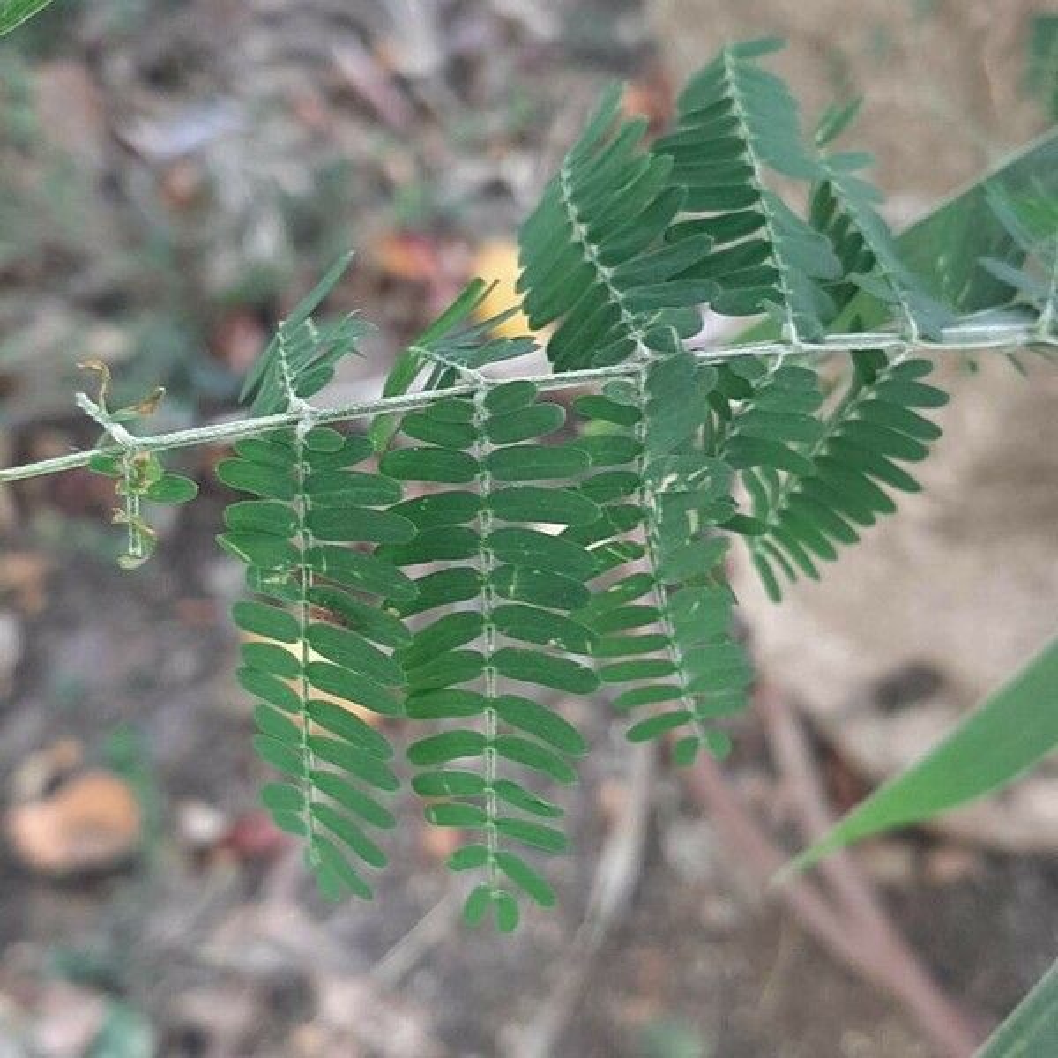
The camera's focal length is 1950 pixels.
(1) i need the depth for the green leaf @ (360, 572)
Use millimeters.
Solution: approx. 253 millimeters
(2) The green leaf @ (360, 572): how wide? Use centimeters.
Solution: approx. 0.5 centimeters
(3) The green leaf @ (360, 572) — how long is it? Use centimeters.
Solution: approx. 1.5 centimeters
